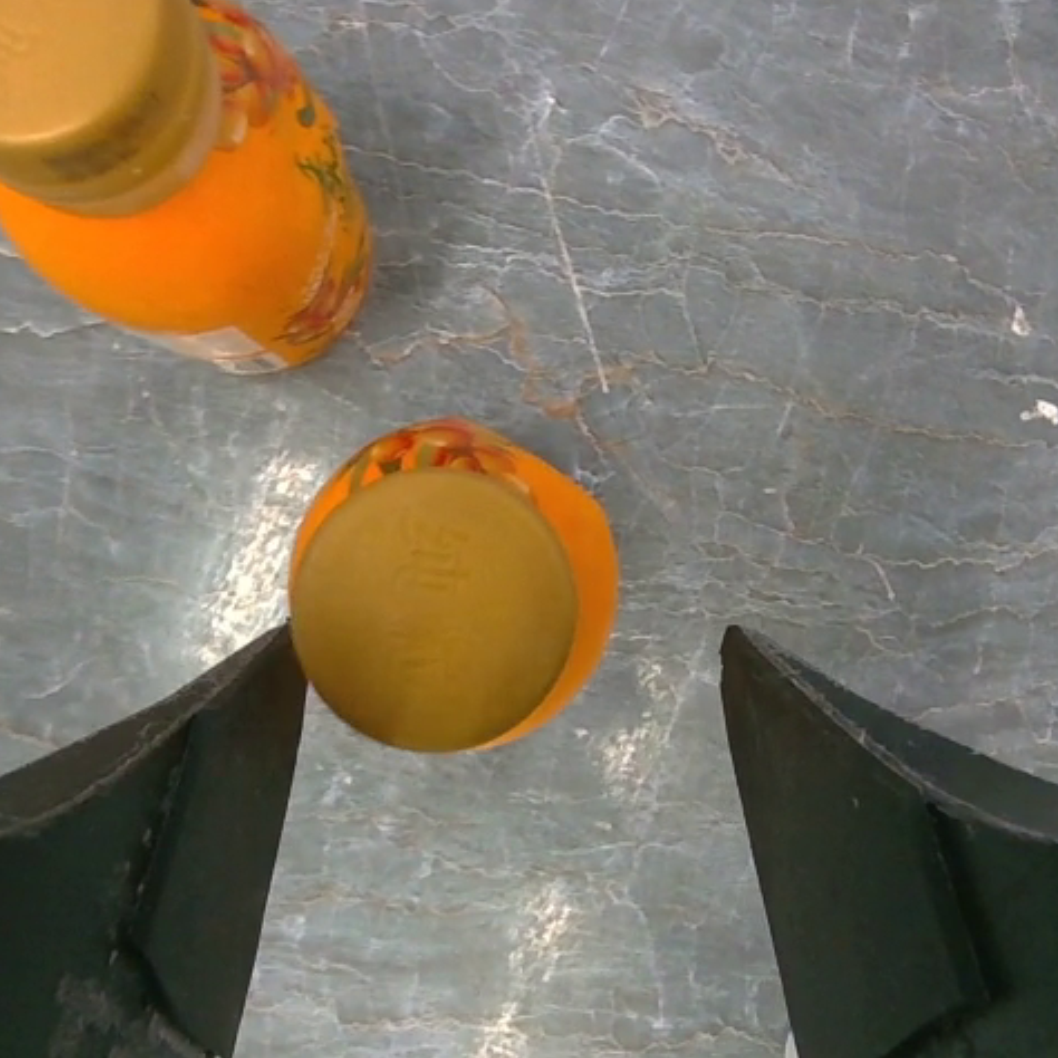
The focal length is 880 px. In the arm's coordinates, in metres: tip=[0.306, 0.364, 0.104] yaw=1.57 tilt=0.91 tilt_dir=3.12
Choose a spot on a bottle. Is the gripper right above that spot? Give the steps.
Bottle: pixel (155, 148)
Going straight down, the gripper lands at: (513, 650)
Error right in the picture ≈ -0.053 m
Error up in the picture ≈ 0.077 m
Picture right, in the arm's axes = (cos(yaw), sin(yaw)) = (cos(1.57), sin(1.57)) = (0.001, 1.000)
Picture up, in the arm's axes = (-sin(yaw), cos(yaw)) = (-1.000, 0.001)
Move = error right × picture right + error up × picture up = -0.053 × (0.001, 1.000) + 0.077 × (-1.000, 0.001) = (-0.077, -0.053) m
Goal = tip + move = (0.306, 0.364) + (-0.077, -0.053) = (0.229, 0.311) m
Distance to move = √((-0.077)² + (-0.053)²) = 0.093 m
Lined up (within 0.02 m)? 0.093 ≥ 0.02, so no
